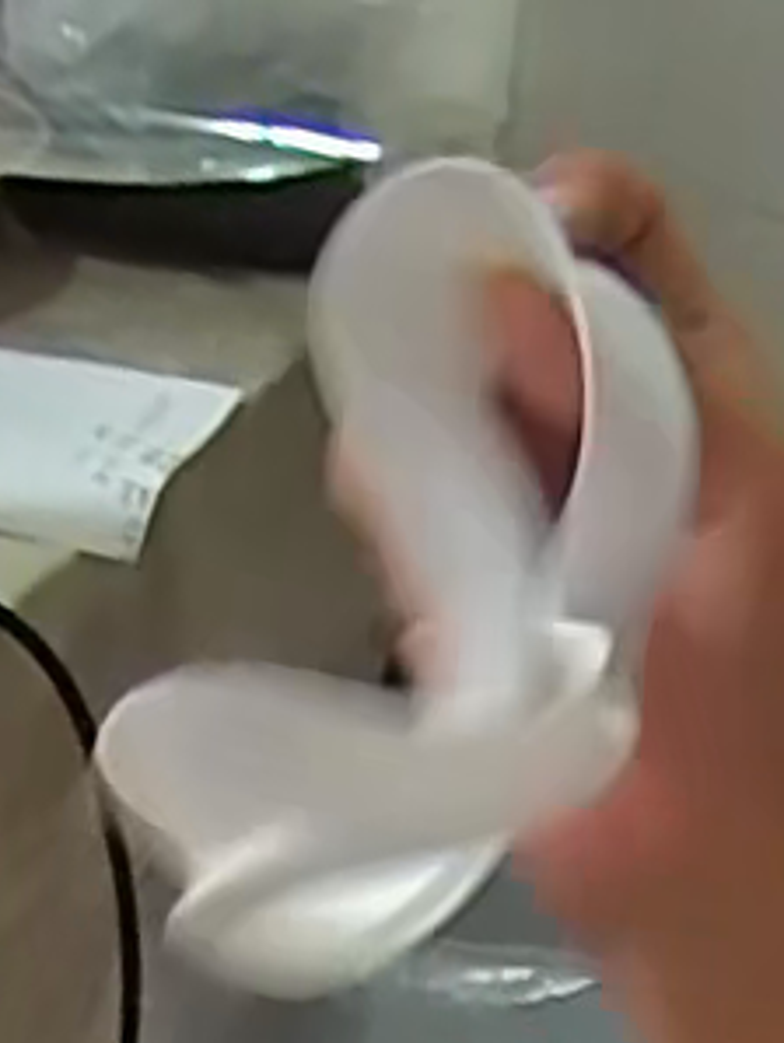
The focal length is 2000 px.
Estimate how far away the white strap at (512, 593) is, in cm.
27.0
